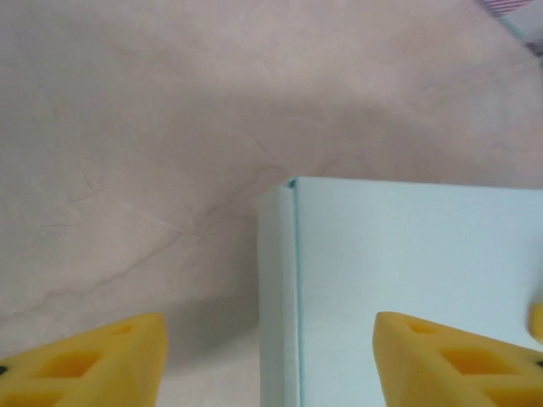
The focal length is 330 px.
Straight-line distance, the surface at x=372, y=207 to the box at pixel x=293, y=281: 48 millimetres.
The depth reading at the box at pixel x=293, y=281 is 128 millimetres.
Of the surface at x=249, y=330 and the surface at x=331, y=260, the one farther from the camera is the surface at x=249, y=330.
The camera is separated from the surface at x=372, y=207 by 143 millimetres.
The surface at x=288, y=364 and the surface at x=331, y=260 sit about 42 millimetres from each other.
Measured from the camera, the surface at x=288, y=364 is 122 millimetres away.
